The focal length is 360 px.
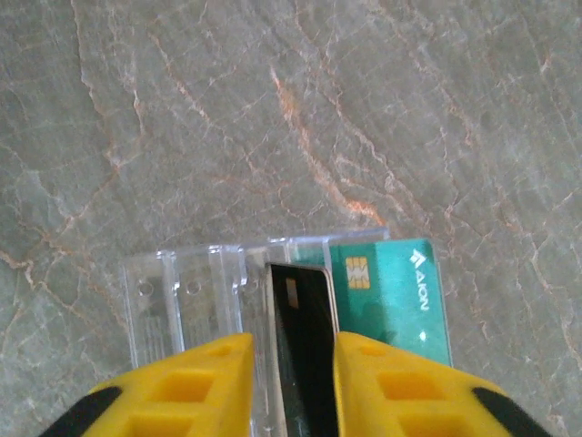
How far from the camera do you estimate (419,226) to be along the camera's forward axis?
0.23m

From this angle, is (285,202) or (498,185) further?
(498,185)

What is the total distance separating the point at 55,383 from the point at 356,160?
0.665ft

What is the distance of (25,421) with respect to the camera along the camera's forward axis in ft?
0.56

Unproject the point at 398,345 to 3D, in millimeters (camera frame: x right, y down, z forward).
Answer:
(33, 41, 112)

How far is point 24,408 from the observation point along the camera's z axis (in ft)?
0.56

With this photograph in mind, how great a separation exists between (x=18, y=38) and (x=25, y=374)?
167 mm

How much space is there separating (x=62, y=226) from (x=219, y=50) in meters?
0.13

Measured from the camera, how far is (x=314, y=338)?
0.12 meters

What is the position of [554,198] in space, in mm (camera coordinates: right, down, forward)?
(196, -13, 266)

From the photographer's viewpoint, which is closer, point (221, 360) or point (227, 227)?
point (221, 360)

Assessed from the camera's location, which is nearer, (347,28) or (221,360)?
(221,360)

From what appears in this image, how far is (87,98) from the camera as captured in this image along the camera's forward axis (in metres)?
0.18

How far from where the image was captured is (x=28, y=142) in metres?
0.18

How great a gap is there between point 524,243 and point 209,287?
0.22 metres

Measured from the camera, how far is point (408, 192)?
233 millimetres

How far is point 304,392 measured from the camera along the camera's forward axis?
0.14 m

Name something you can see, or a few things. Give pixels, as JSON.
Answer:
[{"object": "clear rack", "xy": [182, 291]}]
